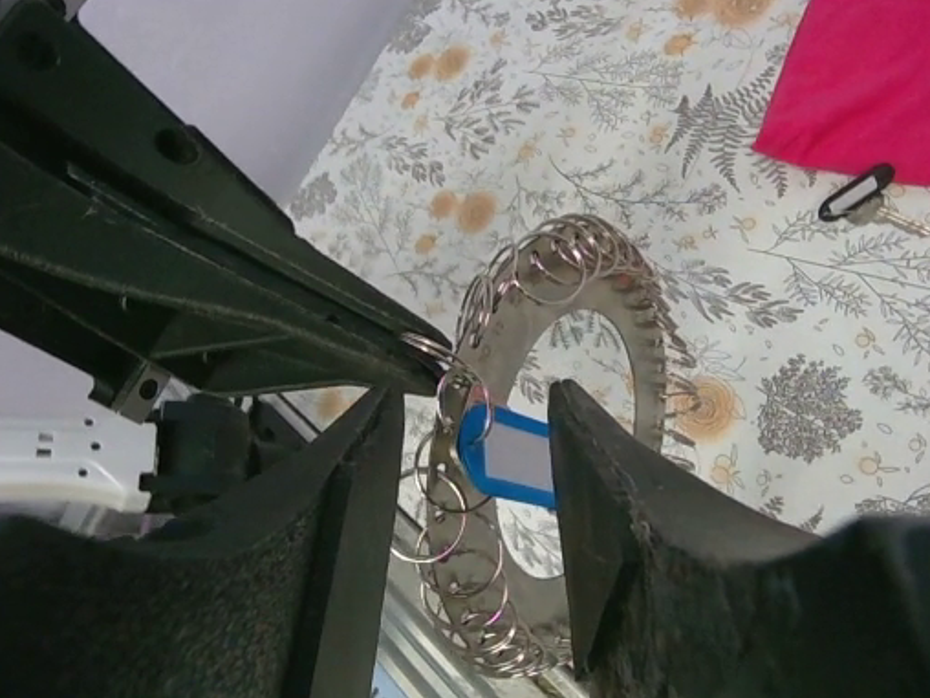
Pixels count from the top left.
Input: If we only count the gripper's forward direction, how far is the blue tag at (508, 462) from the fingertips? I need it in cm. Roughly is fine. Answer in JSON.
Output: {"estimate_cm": 1}
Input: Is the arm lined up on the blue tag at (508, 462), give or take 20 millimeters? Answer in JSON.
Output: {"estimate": false}
